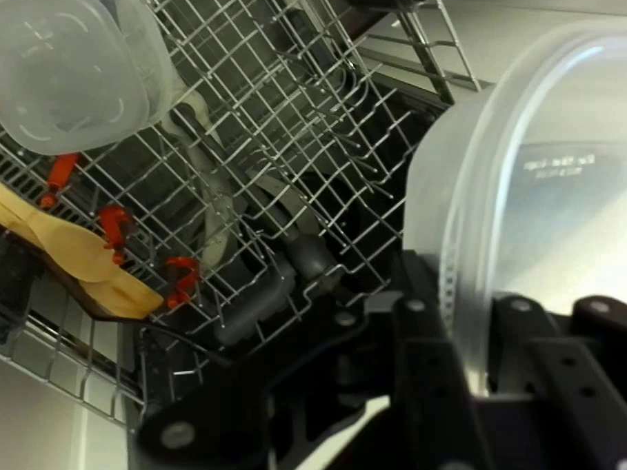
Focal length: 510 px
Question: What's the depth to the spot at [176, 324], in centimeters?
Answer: Roughly 71.4 centimeters

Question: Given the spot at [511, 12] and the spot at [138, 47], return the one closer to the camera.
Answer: The spot at [138, 47]

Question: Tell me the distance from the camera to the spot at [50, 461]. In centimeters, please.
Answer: Roughly 61.3 centimeters

